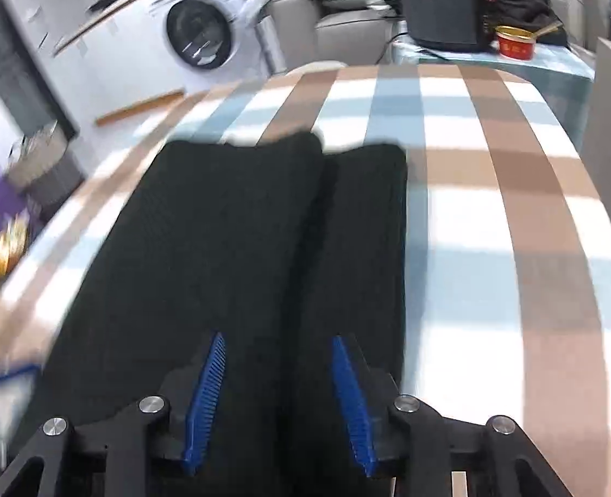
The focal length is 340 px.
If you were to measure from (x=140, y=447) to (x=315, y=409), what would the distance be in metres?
0.11

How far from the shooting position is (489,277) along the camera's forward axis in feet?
0.61

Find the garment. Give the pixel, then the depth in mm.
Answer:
[263, 254], 214 mm

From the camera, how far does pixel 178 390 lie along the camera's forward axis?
82 mm

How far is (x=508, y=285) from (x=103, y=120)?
10.251 feet

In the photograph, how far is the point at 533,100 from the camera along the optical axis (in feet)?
1.03

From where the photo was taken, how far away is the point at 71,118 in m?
2.30

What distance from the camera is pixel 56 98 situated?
210.5cm

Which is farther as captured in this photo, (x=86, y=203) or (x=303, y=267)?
(x=86, y=203)

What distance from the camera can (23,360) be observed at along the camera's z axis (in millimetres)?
225

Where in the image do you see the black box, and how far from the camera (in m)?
(442,12), 0.642 m

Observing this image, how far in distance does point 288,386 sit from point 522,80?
1.597 ft

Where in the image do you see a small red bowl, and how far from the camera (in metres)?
[515, 42], 0.592 metres

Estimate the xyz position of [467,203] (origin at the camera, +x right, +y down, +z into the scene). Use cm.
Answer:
(12.3, -3.4, 22.9)

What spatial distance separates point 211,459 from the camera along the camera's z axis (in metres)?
0.13

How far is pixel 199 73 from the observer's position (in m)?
1.80

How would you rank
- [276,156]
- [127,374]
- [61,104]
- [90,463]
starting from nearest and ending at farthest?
[90,463] < [127,374] < [276,156] < [61,104]

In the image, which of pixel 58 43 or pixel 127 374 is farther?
pixel 58 43

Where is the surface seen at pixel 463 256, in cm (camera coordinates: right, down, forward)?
(10.4, 0.4, 20.0)

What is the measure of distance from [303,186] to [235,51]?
5.861ft
